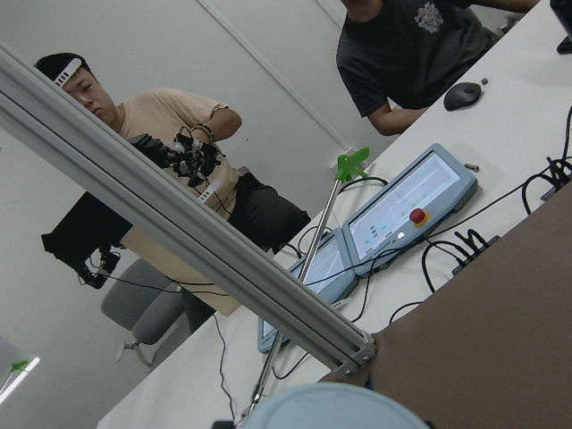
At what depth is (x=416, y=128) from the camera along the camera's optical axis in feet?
3.726

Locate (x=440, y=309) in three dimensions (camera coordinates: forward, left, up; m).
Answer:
(0.530, -0.196, -0.124)

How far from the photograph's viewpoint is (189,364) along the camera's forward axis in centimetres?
125.9

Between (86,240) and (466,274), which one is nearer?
(466,274)

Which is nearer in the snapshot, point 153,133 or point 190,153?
point 190,153

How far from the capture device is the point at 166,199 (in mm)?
449

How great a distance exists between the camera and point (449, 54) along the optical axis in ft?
4.512

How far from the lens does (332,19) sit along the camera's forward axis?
217.3cm

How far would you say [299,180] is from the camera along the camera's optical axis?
2.482 meters

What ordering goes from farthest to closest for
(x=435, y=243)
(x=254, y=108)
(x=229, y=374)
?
(x=254, y=108) > (x=229, y=374) > (x=435, y=243)

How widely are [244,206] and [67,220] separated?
0.602 m

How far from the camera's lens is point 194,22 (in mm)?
2106

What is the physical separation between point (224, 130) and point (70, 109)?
3.533 ft

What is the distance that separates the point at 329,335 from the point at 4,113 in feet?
1.443

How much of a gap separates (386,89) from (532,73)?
63.5 centimetres

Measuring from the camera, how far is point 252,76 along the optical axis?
2230 mm

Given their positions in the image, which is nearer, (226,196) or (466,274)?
(466,274)

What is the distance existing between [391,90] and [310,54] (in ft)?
2.920

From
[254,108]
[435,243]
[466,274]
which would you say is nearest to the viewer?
[466,274]

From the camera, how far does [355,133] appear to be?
7.918 feet

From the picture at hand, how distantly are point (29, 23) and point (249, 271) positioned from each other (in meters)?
2.226

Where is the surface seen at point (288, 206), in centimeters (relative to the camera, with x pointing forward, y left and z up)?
(142.5, -0.4, 2.5)

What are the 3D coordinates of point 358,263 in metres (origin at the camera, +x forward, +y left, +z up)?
(0.876, -0.152, -0.106)
